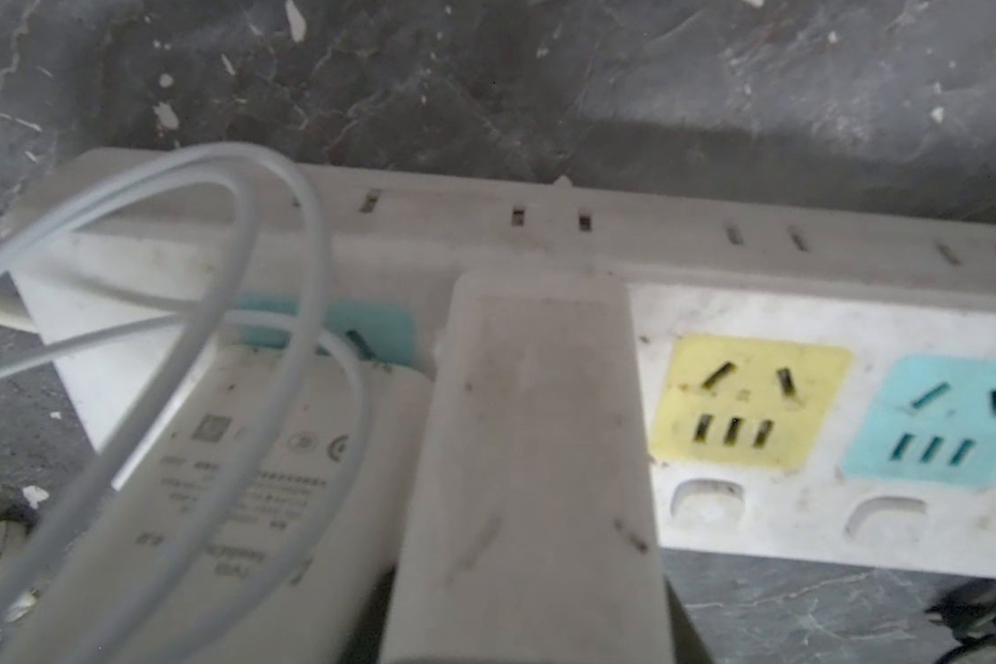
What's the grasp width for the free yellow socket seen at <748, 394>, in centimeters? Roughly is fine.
3 cm

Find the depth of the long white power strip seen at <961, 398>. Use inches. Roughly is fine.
5 in from the camera.

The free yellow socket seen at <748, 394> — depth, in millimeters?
It's about 116 mm away.

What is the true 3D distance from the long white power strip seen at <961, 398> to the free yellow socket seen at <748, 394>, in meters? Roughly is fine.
I'd say 0.04 m.

